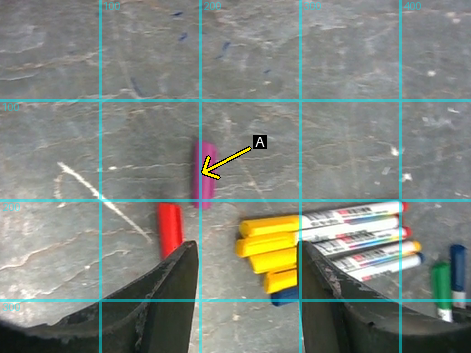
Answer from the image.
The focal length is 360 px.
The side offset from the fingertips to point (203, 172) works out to 1.0 inches left.
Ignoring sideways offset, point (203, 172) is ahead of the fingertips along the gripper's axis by 2.9 inches.
